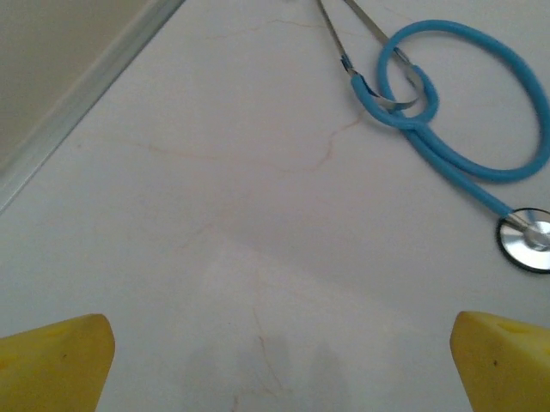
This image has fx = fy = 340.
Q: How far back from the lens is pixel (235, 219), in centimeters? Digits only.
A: 22.6
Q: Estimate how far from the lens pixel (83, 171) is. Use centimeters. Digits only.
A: 23.7
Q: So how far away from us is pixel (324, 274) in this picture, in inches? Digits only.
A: 8.4
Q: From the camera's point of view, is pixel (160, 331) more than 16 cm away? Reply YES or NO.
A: YES
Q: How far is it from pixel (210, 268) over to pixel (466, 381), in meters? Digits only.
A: 0.154
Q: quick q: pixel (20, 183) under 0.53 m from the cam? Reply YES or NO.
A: YES
